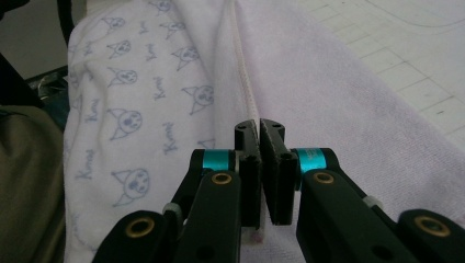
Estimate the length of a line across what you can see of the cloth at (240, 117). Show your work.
Physical span ≈ 24.6 cm
Opposite edges: (65, 135), (402, 102)
Span in the image = √((402 − 65)² + (135 − 102)²) = 339 px
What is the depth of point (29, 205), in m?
0.222
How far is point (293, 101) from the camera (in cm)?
16.5
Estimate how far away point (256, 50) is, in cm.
20.2
